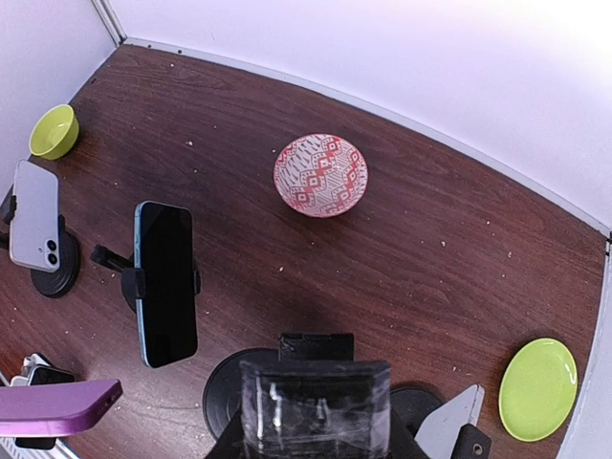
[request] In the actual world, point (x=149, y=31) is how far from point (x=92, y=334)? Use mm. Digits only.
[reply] 623
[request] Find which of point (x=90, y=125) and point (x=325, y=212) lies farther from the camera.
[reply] point (x=90, y=125)
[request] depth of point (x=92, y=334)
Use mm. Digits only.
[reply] 382
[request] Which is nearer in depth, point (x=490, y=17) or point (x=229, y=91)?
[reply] point (x=490, y=17)
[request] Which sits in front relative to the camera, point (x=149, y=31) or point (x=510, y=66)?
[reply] point (x=510, y=66)
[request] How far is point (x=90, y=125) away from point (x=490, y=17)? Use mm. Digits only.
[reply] 677
